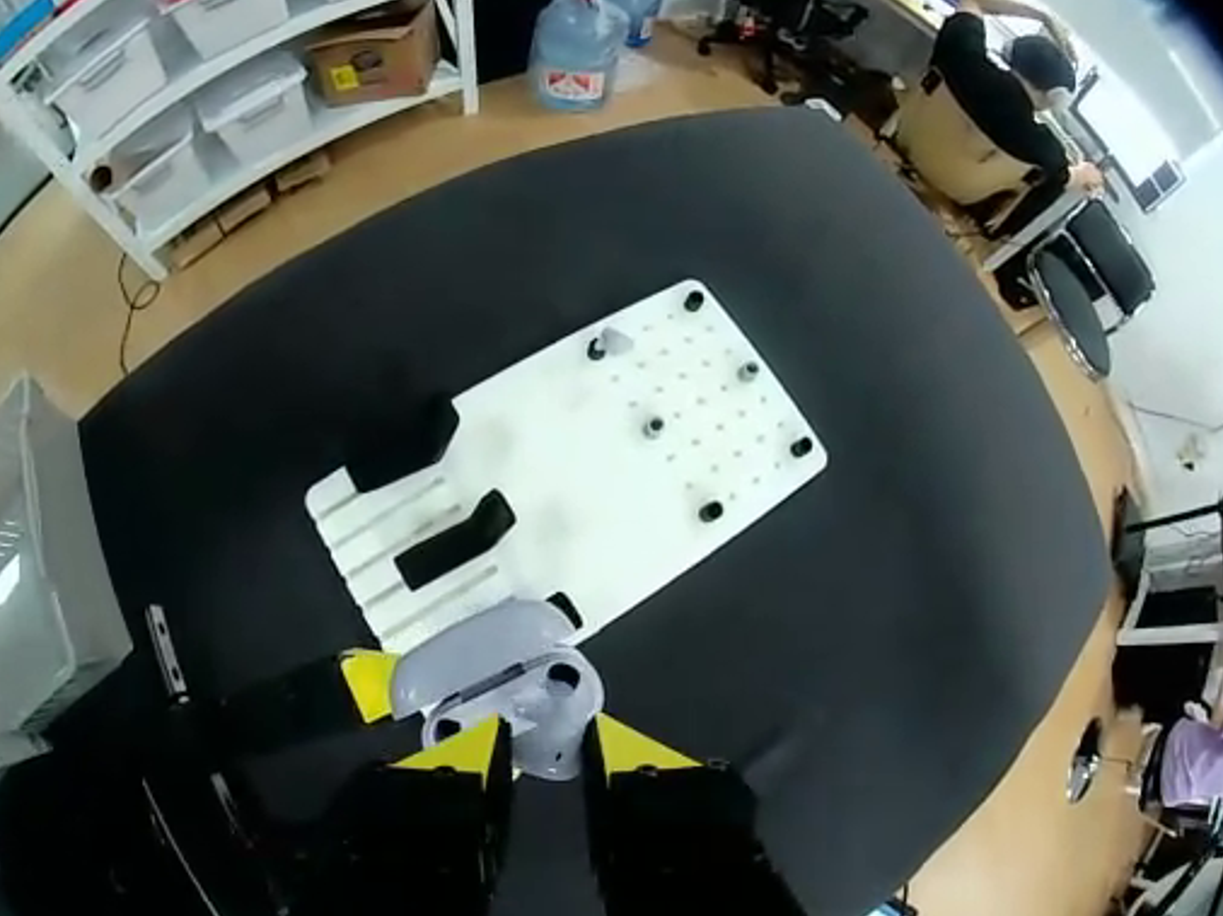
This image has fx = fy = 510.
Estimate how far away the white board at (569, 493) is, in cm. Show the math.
Real size ~ 15.8 cm
Edge pixels: (498, 376), (637, 605)
Apparent size = sqrt((637 - 498)**2 + (605 - 376)**2) = 268 px
Distance from the camera = focal length * real size / apparent size = 510 * 15.8 / 268 = 30.1 cm
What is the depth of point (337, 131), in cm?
102.8
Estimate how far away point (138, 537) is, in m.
0.27
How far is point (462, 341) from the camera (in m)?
0.31
